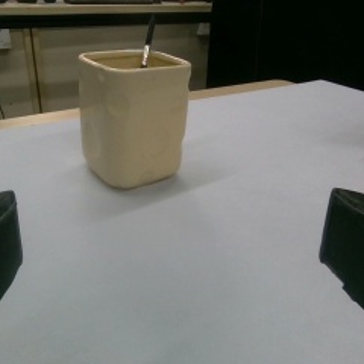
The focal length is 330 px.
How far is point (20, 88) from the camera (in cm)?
143.9
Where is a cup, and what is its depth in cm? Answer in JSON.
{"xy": [135, 117], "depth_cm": 26.4}
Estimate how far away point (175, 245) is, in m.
0.246
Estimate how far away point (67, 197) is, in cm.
29.4
